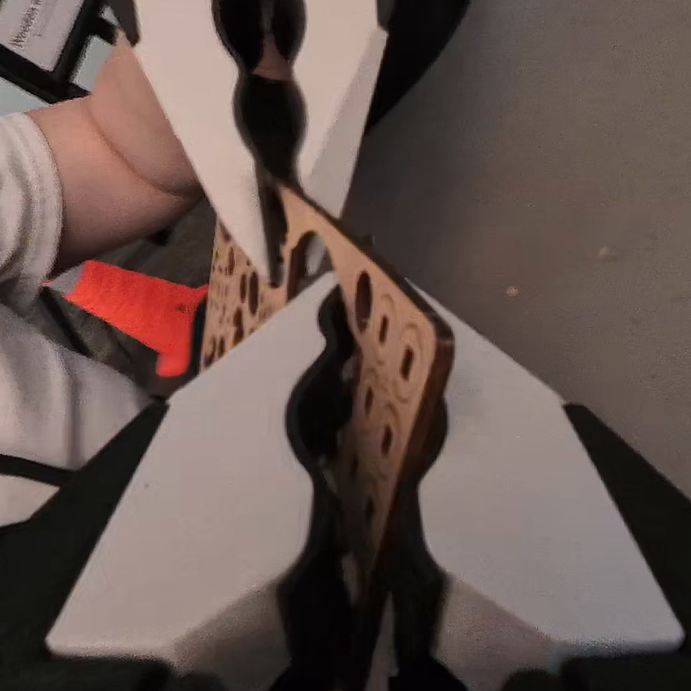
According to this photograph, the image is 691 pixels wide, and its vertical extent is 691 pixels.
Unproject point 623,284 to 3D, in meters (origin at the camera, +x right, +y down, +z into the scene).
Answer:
(0.078, -0.017, 0.180)

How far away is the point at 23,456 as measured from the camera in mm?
348

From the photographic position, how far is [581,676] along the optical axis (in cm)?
6.1

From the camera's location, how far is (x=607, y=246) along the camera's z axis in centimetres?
18.8

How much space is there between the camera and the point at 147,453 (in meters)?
0.09

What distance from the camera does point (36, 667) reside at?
0.06m

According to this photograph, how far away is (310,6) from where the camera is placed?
162 mm

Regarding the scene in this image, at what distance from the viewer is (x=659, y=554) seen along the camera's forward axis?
7.2 cm

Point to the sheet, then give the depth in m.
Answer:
(393, 362), 0.098 m

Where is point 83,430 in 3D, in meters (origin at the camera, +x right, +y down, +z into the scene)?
(-0.148, 0.049, 0.382)

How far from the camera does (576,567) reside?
7.1 centimetres
